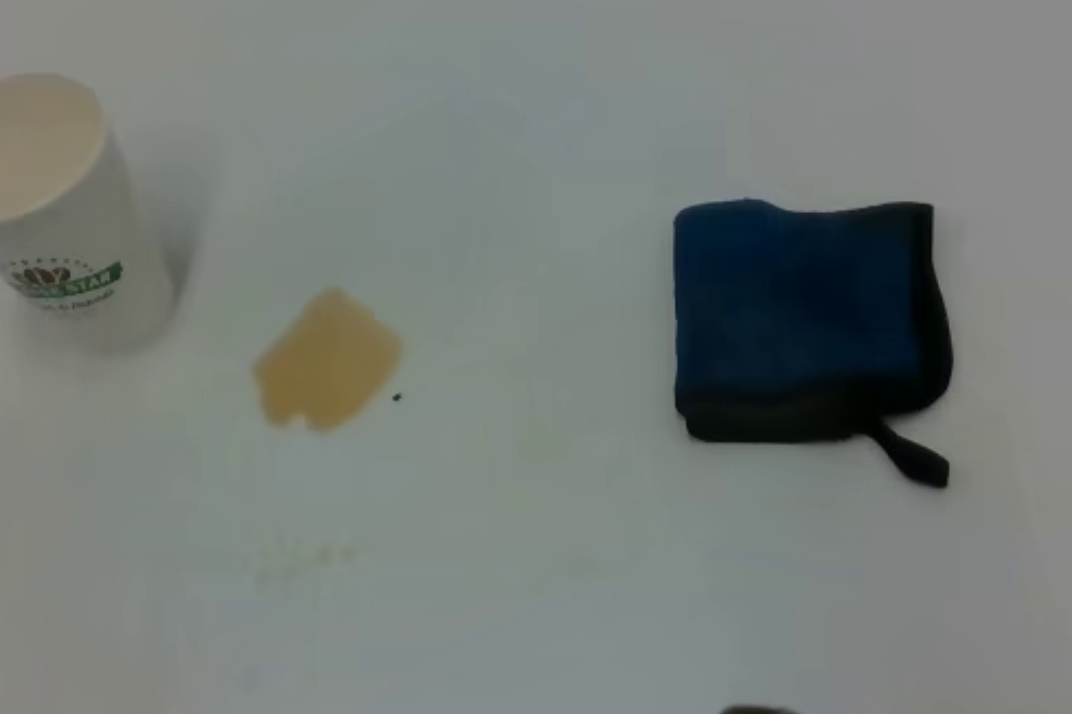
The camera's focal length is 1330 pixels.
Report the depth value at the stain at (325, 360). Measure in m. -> 0.609 m
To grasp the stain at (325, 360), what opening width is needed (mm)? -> 69 mm
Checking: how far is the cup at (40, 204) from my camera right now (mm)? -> 524 mm
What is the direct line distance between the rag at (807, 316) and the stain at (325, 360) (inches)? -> 8.4 in
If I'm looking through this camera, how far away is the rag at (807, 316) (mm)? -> 561 mm
